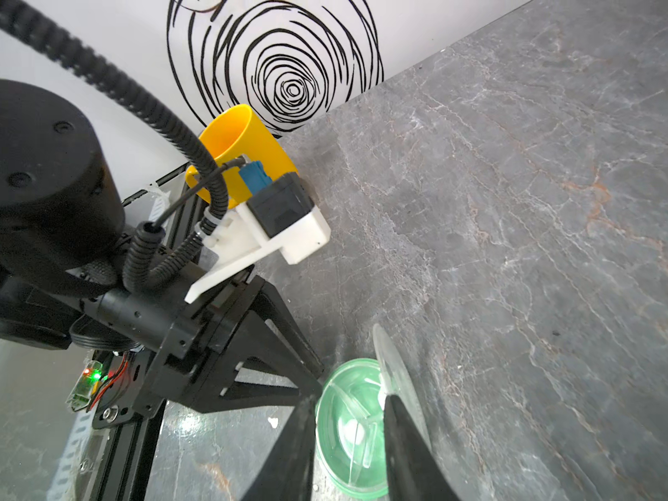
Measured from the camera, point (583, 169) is 0.20 metres away.
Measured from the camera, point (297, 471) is 0.07 metres away.
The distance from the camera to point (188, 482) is 0.24 metres.
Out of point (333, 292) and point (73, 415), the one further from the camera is point (73, 415).
